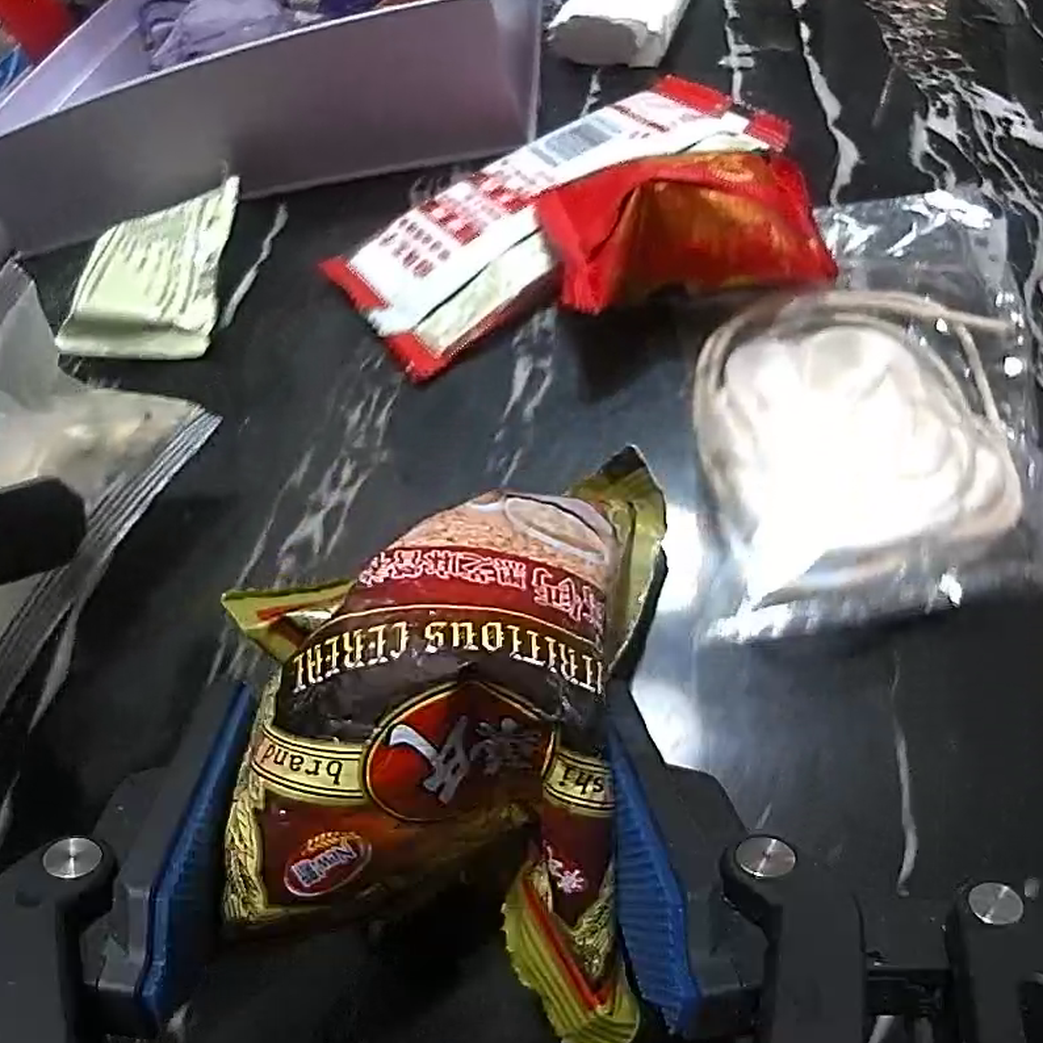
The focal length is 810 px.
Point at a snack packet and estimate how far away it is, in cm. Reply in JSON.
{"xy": [432, 712], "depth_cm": 8.9}
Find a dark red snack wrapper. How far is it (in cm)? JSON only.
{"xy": [695, 220], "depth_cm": 16.1}
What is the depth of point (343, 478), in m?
0.185
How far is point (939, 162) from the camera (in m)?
0.195
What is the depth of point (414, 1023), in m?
0.112
